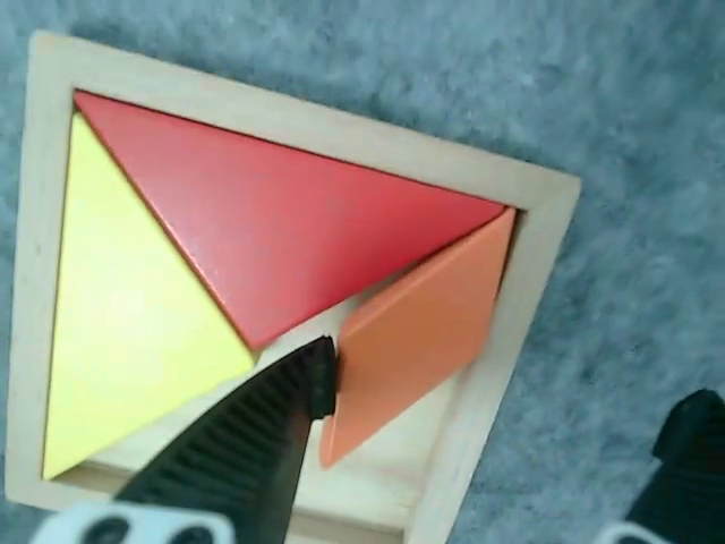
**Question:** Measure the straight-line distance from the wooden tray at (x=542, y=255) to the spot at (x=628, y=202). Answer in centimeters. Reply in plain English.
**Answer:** In the real scene, the wooden tray at (x=542, y=255) and the spot at (x=628, y=202) are separated by 2.6 cm, point to point.

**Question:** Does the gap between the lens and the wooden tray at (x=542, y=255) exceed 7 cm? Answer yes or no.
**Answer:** yes

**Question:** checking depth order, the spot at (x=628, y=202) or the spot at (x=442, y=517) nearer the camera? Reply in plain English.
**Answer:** Of the two, the spot at (x=628, y=202) and the spot at (x=442, y=517), the one nearest the camera is the spot at (x=628, y=202).

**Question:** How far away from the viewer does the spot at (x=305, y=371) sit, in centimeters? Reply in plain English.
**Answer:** Measured from the camera, the spot at (x=305, y=371) is 11.1 cm away.

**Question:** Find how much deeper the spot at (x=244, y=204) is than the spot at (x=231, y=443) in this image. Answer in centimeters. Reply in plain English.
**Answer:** Depth-wise, the spot at (x=244, y=204) exceeds the spot at (x=231, y=443) by 3.0 cm.

